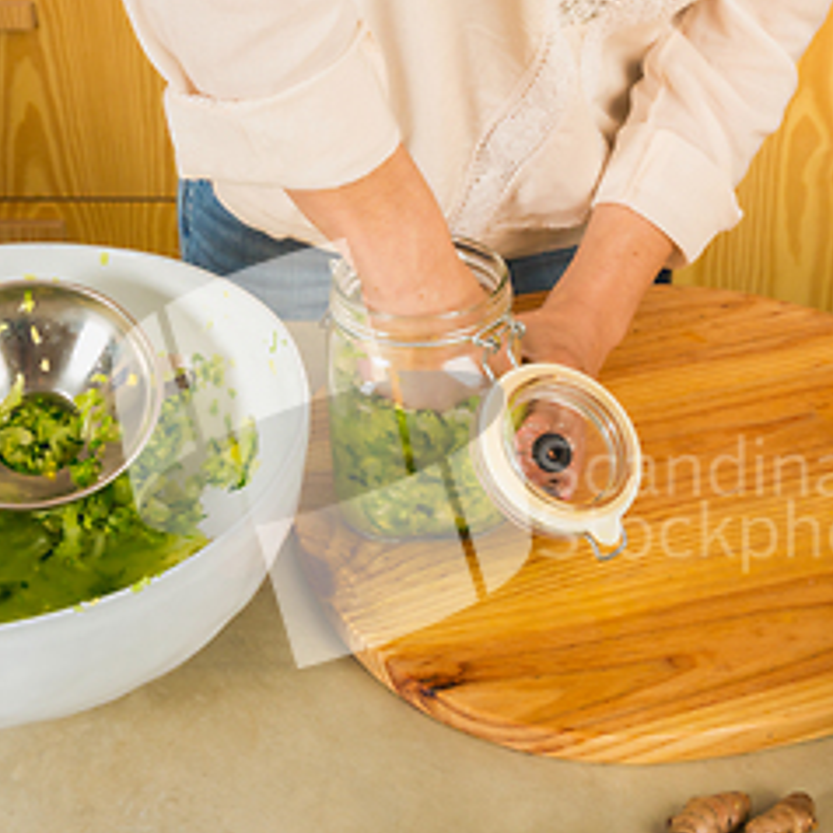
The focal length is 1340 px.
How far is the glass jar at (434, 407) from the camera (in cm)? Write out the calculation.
Opposite edges: (459, 239), (458, 534)
Physical span ≈ 18.6 cm
Span in the image = √((459 − 458)² + (534 − 239)²) = 295 px
Distance = focal length × physical span ÷ span in the image = 1340 × 18.6 ÷ 295 = 84.5 cm
